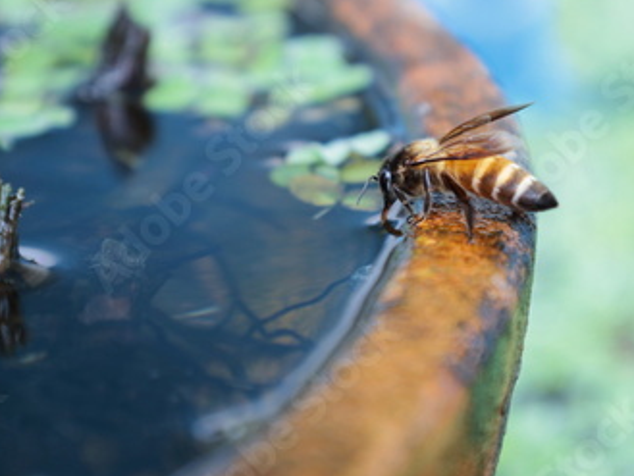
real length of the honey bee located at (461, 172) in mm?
17
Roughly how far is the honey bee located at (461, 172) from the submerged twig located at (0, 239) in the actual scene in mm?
45
